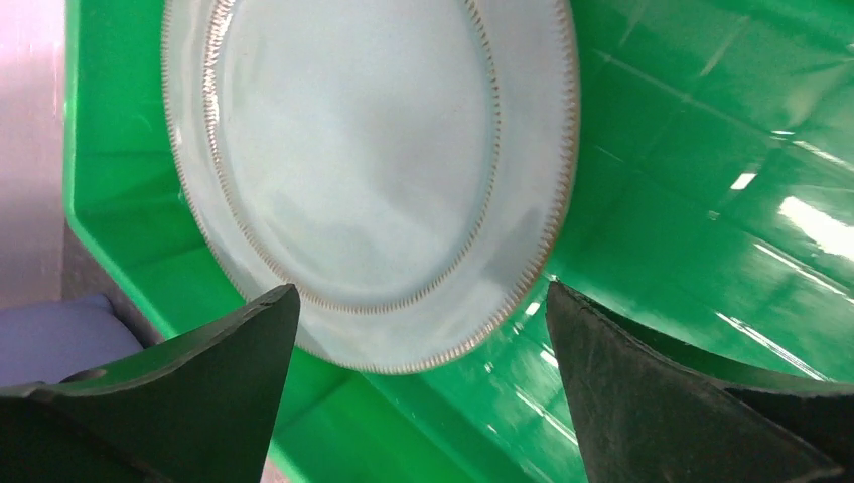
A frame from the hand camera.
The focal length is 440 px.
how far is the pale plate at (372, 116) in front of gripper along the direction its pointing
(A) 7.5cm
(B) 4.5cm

(A) 7.5cm

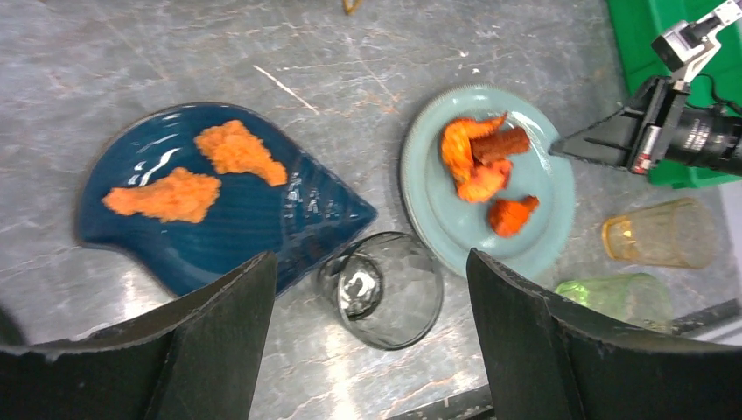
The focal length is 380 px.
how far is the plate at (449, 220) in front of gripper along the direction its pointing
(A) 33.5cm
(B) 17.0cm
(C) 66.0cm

(B) 17.0cm

